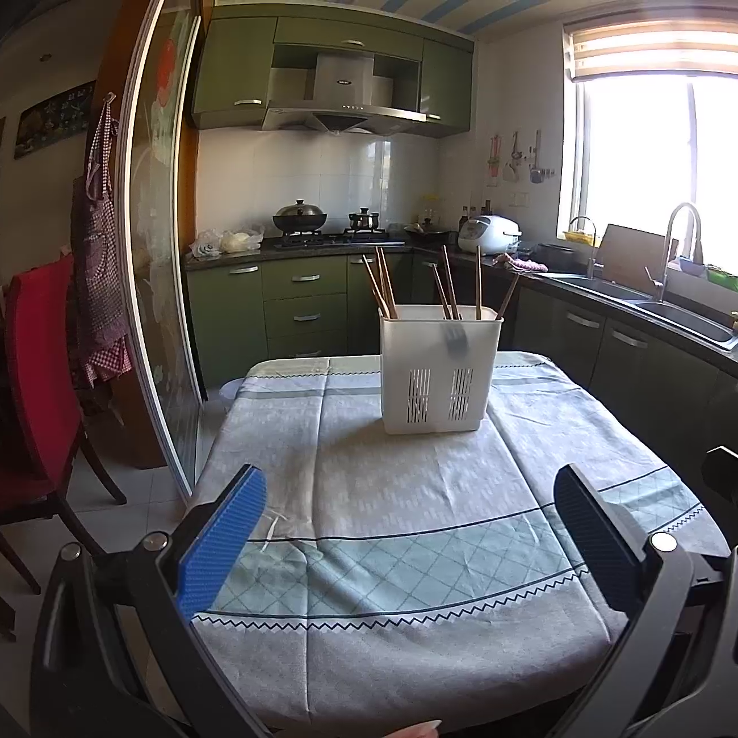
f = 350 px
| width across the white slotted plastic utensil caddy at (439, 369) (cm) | 13.6 |
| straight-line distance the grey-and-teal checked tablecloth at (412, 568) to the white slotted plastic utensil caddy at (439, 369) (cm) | 22.7 |
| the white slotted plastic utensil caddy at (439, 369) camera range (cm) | 41.3 |
